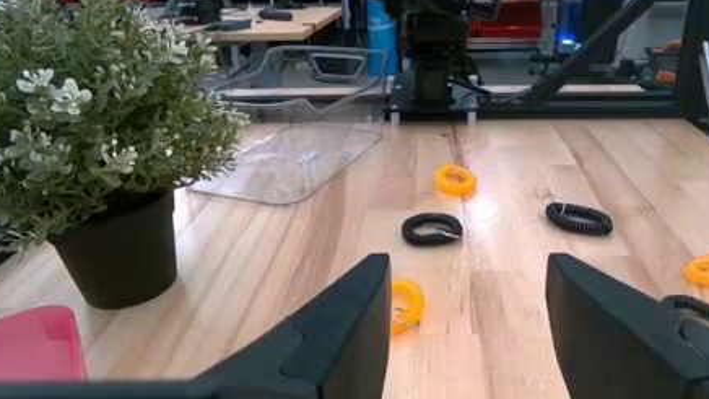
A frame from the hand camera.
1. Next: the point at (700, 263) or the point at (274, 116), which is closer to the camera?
the point at (700, 263)
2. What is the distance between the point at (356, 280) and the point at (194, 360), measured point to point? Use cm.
29.8cm
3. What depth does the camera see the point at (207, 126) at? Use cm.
37.1cm
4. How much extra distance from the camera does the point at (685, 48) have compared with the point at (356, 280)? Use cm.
59.7cm
